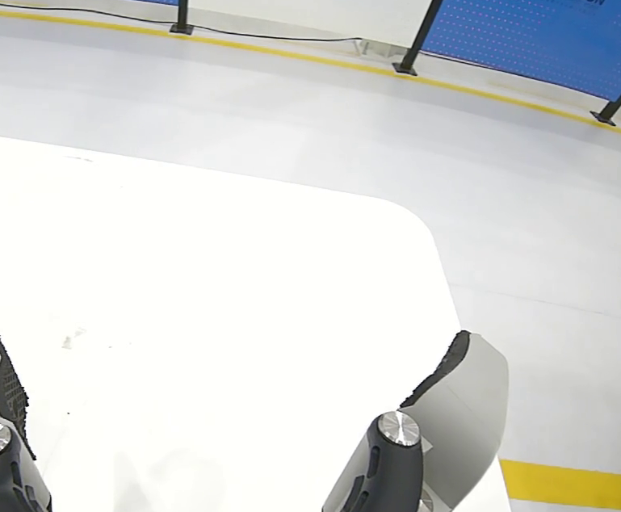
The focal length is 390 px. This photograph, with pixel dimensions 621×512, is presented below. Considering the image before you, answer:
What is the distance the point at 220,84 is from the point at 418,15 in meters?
1.311

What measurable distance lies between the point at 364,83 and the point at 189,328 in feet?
7.904

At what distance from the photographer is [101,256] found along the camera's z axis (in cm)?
28.8

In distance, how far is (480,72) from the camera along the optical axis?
2860 mm

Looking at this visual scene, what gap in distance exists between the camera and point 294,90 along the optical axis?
7.076ft

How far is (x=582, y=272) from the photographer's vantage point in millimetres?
1768

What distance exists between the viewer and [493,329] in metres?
1.391

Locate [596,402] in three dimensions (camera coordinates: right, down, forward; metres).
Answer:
(0.869, 0.452, 1.321)

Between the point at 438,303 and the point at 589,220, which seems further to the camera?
the point at 589,220

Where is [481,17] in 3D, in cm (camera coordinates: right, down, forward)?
(96.0, -136.5, 264.4)

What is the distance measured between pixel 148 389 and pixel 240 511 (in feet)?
0.302

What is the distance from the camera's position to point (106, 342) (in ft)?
0.781

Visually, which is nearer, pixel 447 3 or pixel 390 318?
pixel 390 318

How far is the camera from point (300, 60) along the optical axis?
2453mm

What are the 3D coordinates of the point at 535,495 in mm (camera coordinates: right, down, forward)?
(576, 612, 1040)

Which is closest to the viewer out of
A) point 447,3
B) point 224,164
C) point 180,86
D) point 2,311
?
point 2,311

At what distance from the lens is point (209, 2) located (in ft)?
7.556

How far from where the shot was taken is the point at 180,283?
290 millimetres

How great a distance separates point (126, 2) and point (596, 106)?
3.094m

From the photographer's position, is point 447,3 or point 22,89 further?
point 447,3

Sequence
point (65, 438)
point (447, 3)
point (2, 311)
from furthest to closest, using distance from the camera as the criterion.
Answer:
1. point (447, 3)
2. point (2, 311)
3. point (65, 438)

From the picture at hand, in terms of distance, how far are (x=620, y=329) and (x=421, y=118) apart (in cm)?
132.7

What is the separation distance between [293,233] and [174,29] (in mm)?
2479
